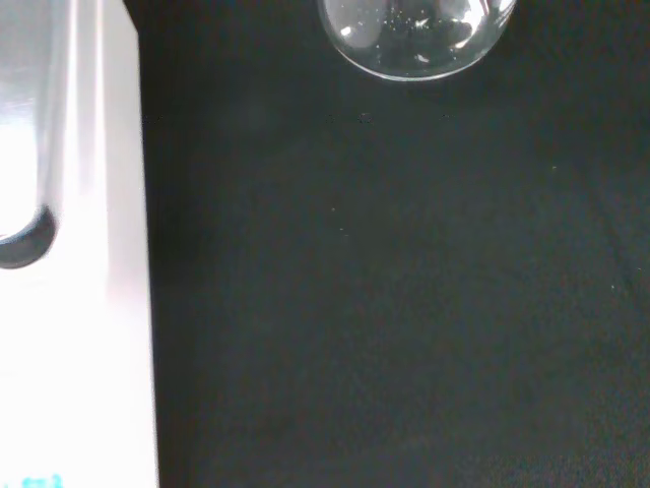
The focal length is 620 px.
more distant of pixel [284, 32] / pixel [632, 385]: pixel [284, 32]
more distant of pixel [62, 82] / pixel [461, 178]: pixel [461, 178]
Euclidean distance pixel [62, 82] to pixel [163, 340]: 4.1 inches
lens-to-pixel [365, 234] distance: 10.6 inches
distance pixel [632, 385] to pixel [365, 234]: 4.7 inches
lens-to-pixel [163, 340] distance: 9.9 inches
